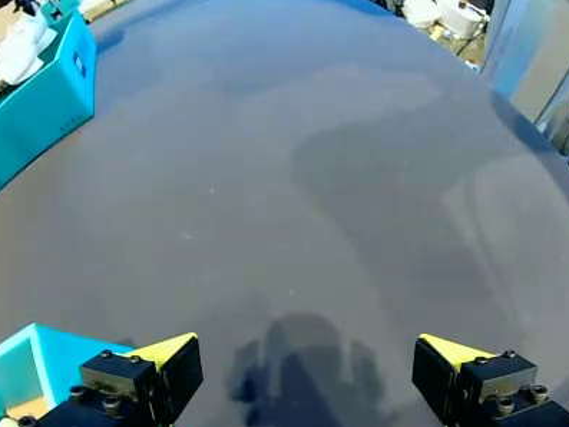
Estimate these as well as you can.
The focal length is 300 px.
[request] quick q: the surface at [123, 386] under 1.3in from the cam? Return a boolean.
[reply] false
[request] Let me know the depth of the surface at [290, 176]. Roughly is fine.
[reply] 14in
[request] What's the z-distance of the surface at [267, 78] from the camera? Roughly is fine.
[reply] 17in
